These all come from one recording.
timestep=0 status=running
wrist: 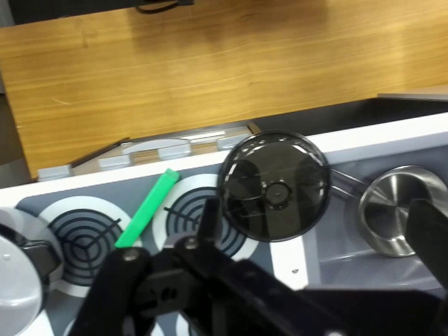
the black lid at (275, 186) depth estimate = 345mm
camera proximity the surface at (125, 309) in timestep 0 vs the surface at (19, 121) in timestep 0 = the surface at (125, 309) in timestep 0
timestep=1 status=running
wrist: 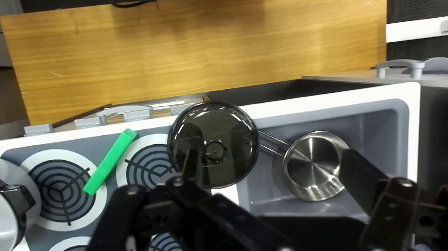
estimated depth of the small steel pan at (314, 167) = 440mm
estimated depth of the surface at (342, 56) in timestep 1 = 876mm
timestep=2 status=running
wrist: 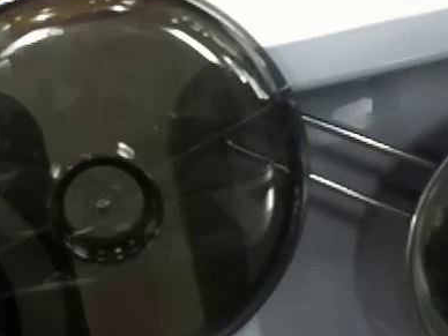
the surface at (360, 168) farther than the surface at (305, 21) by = 78mm
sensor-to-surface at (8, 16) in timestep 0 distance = 1183mm
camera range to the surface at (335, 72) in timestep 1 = 884mm
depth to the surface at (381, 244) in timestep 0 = 437mm
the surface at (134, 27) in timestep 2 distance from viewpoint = 233mm
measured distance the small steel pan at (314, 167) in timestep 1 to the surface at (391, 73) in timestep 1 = 281mm
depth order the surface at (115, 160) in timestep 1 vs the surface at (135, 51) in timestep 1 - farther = the surface at (135, 51) in timestep 1
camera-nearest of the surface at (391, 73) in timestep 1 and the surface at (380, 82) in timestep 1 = the surface at (380, 82) in timestep 1
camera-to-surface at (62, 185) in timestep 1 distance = 343mm
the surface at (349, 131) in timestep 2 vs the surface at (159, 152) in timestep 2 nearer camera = the surface at (159, 152) in timestep 2
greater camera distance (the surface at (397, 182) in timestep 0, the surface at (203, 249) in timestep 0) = the surface at (397, 182) in timestep 0
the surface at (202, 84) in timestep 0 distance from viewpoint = 867mm
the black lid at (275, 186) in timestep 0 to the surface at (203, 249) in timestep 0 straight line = 239mm
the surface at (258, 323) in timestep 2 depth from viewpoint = 271mm
